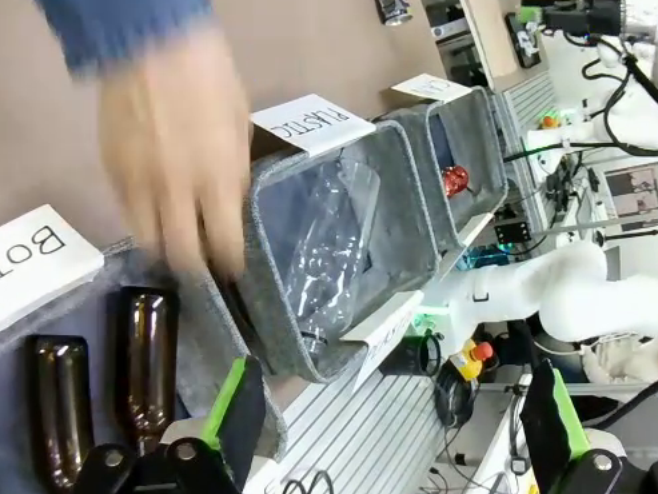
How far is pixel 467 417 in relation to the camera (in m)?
1.10

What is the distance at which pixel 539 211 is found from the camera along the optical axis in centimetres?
183.5

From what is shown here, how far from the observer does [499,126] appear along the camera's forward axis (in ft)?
5.93

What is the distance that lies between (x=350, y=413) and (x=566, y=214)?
1684 millimetres

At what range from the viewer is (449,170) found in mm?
825

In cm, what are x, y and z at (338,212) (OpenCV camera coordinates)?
(1.2, -4.5, 64.3)

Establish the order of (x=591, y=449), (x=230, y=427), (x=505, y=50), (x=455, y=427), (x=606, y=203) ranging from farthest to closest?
(x=606, y=203), (x=505, y=50), (x=455, y=427), (x=230, y=427), (x=591, y=449)

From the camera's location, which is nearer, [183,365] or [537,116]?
[183,365]

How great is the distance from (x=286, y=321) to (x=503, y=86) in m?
1.69

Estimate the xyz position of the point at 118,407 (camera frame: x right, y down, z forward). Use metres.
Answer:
(-0.186, 0.138, 0.381)

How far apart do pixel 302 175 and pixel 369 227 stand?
131 mm

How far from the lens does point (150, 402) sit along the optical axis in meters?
0.37

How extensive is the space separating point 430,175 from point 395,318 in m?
0.22

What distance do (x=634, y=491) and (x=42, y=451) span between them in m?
0.40

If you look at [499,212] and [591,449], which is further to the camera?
[499,212]

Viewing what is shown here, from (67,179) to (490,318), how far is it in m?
0.79

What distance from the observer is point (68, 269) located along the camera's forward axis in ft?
0.98

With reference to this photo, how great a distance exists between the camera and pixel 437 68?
0.94 meters

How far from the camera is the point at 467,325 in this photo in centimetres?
95.2

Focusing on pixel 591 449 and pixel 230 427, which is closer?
pixel 591 449

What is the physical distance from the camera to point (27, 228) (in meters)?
0.32

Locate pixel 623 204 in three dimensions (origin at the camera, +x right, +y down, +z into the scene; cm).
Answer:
(163.4, -24.3, 234.4)

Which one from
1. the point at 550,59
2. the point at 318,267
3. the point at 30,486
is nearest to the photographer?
the point at 30,486
